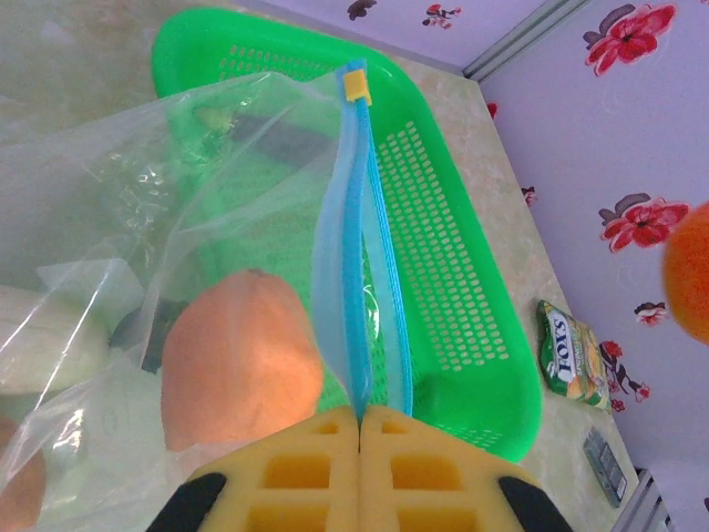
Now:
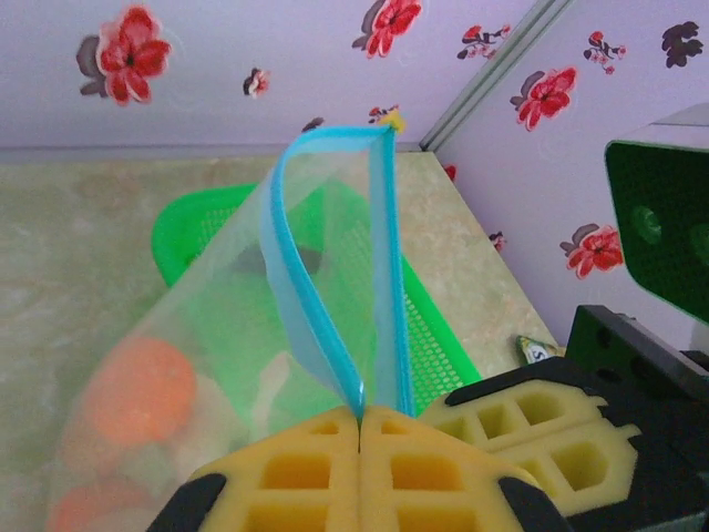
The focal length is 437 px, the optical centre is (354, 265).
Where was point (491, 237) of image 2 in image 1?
[523, 191]
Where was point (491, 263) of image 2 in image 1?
[521, 217]
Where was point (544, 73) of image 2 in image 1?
[634, 8]
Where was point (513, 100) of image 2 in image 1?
[587, 36]
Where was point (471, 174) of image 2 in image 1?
[514, 116]
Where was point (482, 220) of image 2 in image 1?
[517, 169]
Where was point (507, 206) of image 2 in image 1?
[549, 159]
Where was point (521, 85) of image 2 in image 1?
[601, 19]
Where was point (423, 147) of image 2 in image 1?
[467, 75]
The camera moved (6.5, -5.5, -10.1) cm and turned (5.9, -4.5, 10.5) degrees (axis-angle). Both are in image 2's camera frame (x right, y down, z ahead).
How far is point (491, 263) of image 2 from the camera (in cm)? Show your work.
Same point in image 1: (521, 217)
Lens distortion: small
Corrected for the turn = (521, 217) rotated by (-5.9, 4.5, -10.5) degrees = (552, 228)
Parallax in x = 552 − 491 = 61 px
Pixels from centre = 552 − 354 = 198 px
Depth = (focal length × move right − pixels from centre × move ahead) ÷ parallax = (437 × 6.5 − 198 × (-10.1)) ÷ 61 = (2840.5 − (-1999.8)) ÷ 61 = 4840.3 ÷ 61 = 79.3 cm
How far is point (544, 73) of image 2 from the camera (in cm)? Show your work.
Same point in image 1: (634, 8)
Lens distortion: small
Corrected for the turn = (634, 8) rotated by (-5.9, 4.5, -10.5) degrees = (618, 6)
Parallax in x = 618 − 544 = 74 px
Pixels from centre = 618 − 354 = 264 px
Depth = (focal length × move right − pixels from centre × move ahead) ÷ parallax = (437 × 6.5 − 264 × (-10.1)) ÷ 74 = (2840.5 − (-2666.4)) ÷ 74 = 5506.9 ÷ 74 = 74.4 cm
